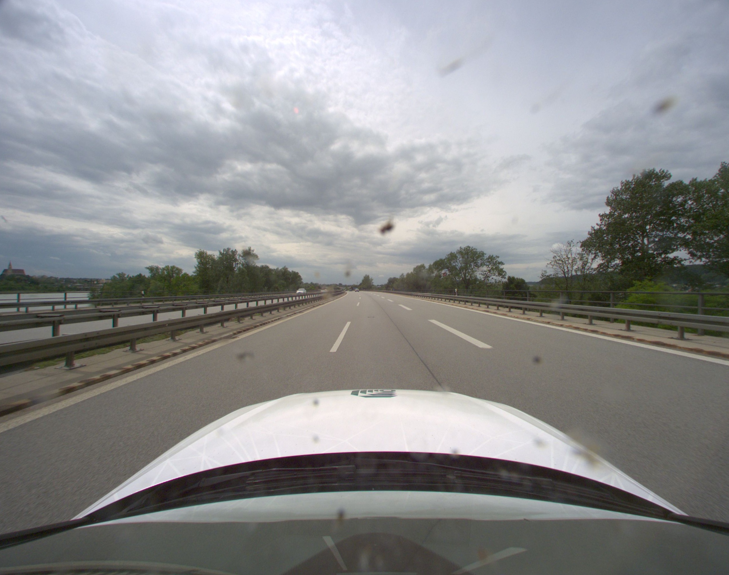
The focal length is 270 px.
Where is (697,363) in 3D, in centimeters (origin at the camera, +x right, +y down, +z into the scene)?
(580, 131, 464)

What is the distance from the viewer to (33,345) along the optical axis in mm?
4390

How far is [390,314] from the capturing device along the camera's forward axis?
15.2 meters

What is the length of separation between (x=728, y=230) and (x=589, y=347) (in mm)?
56142

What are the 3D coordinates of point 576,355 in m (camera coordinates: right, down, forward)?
(4.33, 1.37, 5.49)

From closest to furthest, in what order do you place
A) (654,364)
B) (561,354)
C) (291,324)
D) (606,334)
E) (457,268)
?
(654,364) < (561,354) < (606,334) < (291,324) < (457,268)

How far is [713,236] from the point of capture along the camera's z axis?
4003 cm

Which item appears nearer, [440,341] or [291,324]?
[440,341]

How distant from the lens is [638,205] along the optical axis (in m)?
41.5

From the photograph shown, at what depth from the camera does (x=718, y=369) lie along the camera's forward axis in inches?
171

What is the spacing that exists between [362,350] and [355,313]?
32.6 feet

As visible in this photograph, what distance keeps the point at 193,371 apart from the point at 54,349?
6.83 ft

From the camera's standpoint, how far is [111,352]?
617cm

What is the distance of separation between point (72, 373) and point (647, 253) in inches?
2269

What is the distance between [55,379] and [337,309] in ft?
50.8

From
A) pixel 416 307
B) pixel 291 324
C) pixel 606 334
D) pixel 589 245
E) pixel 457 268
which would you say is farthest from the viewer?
pixel 457 268

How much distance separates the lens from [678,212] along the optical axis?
38.2m

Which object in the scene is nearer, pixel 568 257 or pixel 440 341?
pixel 440 341

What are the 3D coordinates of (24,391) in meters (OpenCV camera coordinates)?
(-4.91, 1.49, 4.05)

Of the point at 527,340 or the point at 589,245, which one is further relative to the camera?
the point at 589,245

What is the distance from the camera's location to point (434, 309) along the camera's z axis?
17.8 m

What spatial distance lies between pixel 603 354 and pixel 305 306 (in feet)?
64.3

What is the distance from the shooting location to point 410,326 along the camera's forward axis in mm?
10432
